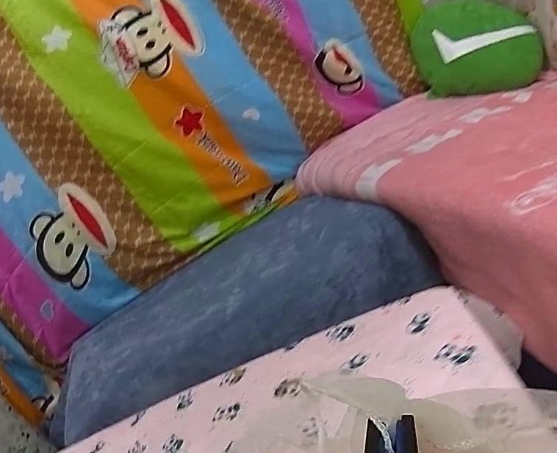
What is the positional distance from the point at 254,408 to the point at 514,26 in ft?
3.70

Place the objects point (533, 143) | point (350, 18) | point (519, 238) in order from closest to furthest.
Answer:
1. point (519, 238)
2. point (533, 143)
3. point (350, 18)

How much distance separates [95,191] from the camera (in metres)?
0.95

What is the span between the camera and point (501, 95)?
3.167ft

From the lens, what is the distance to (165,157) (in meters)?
0.99

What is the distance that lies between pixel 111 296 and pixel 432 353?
0.81m

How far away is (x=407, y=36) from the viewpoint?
3.829 ft

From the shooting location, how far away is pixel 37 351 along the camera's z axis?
36.90 inches

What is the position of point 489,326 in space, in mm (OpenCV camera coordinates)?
(262, 121, 514)

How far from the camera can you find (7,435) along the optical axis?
0.76m

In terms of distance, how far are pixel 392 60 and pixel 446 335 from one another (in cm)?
95.4

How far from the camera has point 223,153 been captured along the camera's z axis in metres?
1.04

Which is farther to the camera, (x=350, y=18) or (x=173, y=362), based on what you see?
(x=350, y=18)

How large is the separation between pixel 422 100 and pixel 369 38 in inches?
8.78

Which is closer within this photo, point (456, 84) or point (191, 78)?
point (191, 78)

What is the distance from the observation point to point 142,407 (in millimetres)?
651

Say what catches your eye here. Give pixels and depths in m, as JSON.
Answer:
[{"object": "green plush", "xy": [478, 48], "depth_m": 1.049}, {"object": "blue cushion", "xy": [243, 298], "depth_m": 0.754}, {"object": "striped monkey-print pillow", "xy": [96, 70], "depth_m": 0.894}]

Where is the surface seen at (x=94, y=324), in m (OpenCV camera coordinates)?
(-0.440, 0.203, 0.993)
